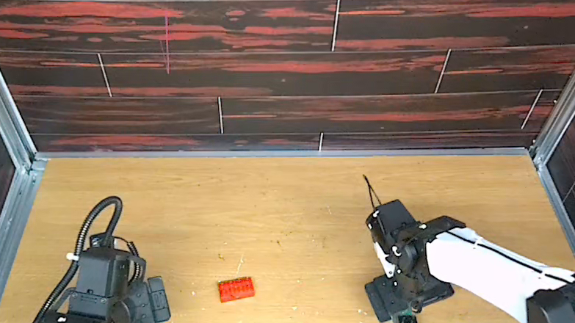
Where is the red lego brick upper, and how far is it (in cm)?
(229, 290), 98.6 cm
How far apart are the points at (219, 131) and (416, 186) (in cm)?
45.0
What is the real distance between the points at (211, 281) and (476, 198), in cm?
59.3
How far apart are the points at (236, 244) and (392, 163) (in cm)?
40.9
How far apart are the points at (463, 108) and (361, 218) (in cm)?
33.6
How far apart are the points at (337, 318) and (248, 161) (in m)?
0.430
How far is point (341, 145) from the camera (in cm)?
124.1
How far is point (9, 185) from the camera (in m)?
1.226
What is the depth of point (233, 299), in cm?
99.2
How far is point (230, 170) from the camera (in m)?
1.200
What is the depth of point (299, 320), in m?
0.972
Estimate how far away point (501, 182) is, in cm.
118.1
